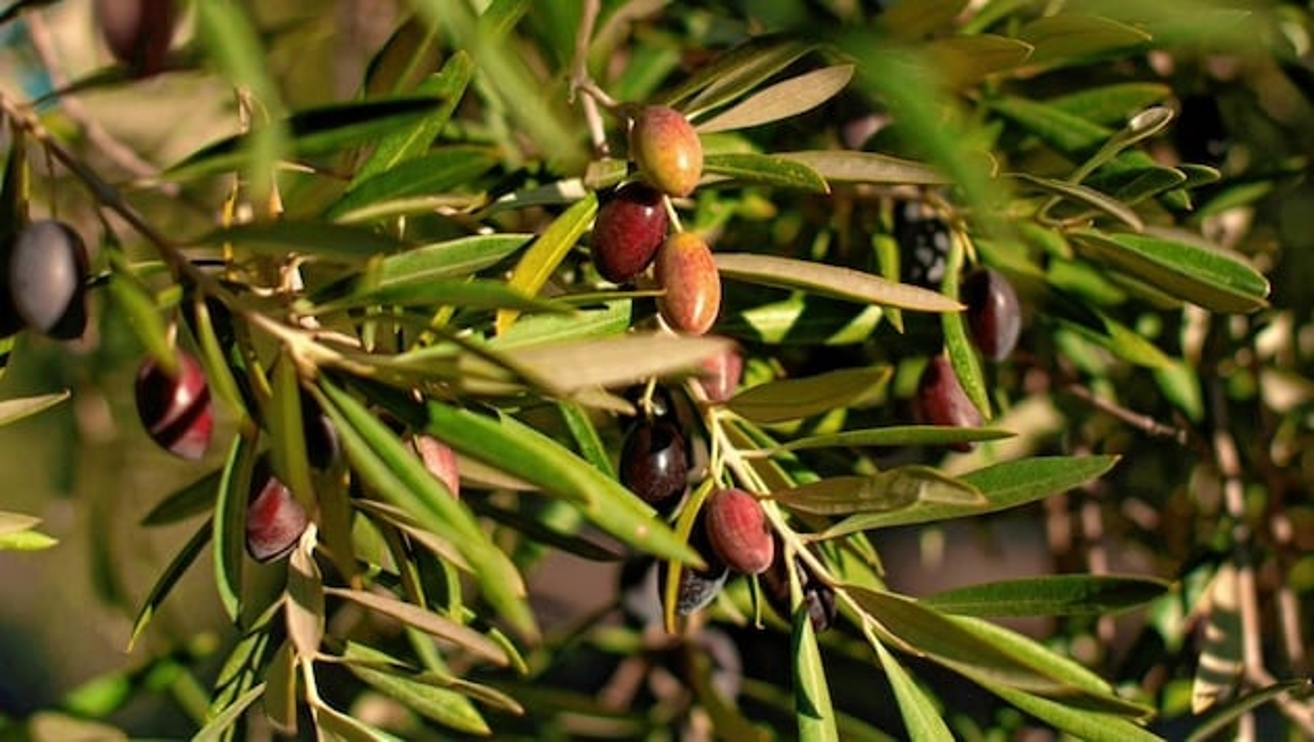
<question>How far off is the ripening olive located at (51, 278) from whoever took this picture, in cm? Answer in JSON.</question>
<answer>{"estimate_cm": 36.9}</answer>
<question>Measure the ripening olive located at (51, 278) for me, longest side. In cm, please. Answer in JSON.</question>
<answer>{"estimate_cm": 2.0}</answer>
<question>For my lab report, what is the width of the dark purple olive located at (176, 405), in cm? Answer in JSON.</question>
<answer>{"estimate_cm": 1.3}</answer>
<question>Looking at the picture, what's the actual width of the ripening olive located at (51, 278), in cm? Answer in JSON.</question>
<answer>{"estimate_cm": 1.3}</answer>
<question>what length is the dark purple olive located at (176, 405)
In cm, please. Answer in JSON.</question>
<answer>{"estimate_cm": 2.0}</answer>
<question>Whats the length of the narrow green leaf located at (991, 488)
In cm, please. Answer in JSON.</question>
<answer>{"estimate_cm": 6.0}</answer>
